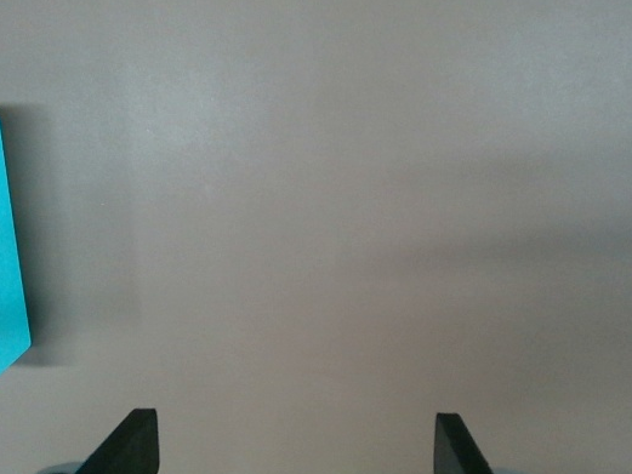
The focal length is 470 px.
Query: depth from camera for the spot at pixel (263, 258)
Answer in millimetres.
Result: Somewhere near 582 millimetres.
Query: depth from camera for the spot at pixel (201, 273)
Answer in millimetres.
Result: Somewhere near 589 millimetres.
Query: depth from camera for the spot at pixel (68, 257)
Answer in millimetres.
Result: Somewhere near 593 millimetres.
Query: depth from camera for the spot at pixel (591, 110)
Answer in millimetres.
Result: Somewhere near 529 millimetres.
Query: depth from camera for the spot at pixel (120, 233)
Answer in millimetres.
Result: Somewhere near 583 millimetres.
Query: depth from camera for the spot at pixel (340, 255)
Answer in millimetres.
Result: Somewhere near 577 millimetres.
